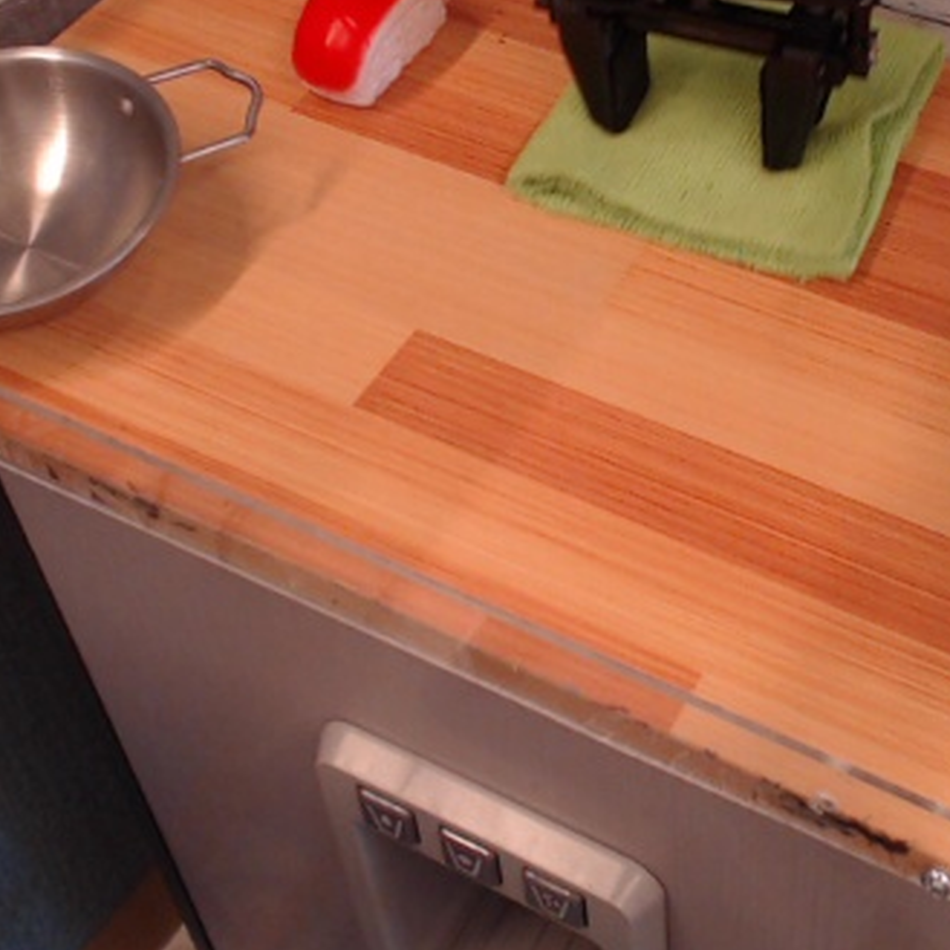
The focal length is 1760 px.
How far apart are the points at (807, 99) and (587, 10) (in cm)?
6.7
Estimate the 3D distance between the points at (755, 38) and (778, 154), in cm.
3.4
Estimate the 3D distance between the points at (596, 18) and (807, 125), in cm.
6.6
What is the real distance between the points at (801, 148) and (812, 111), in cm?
1.5
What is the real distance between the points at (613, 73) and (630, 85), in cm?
1.7
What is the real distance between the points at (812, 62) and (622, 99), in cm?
7.2
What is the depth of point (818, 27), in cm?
47.2
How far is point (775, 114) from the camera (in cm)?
48.4
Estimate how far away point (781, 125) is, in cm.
48.6
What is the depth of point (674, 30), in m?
0.490
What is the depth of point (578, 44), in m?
0.494
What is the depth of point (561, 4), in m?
0.491
